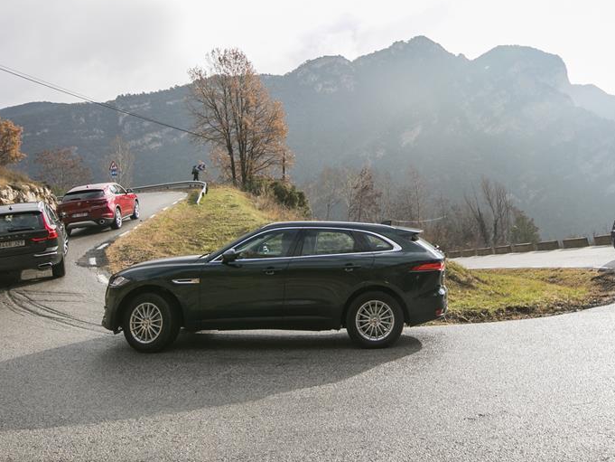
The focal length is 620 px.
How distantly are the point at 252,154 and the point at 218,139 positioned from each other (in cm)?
312

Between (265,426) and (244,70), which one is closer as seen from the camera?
(265,426)

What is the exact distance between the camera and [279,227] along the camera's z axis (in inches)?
330

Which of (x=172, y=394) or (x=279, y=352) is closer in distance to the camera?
(x=172, y=394)

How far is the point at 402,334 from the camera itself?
8930 mm

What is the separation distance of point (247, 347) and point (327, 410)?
116 inches

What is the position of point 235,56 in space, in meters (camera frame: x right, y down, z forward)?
(-6.10, -15.11, 53.92)

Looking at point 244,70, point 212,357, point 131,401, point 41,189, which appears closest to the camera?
point 131,401

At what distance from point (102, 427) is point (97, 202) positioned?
67.8ft

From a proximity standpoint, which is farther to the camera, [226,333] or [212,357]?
[226,333]

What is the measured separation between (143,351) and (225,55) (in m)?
48.9

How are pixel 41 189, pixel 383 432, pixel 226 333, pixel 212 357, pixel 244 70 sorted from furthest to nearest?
pixel 244 70, pixel 41 189, pixel 226 333, pixel 212 357, pixel 383 432

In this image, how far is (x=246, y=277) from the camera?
317 inches

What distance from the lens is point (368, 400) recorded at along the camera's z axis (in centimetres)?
569

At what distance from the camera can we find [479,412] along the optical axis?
5.08 meters

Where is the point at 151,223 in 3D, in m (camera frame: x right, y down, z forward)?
(-5.85, -0.32, 24.65)

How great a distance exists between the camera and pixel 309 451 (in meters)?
4.53

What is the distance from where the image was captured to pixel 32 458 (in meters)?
4.89

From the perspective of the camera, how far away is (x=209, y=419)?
5512 mm

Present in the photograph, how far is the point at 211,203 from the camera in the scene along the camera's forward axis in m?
32.5

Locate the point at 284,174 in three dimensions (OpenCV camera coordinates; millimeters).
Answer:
(-2034, -5495, 60616)

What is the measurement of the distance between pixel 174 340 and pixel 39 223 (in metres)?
8.00

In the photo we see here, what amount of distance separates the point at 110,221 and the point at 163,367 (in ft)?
62.1
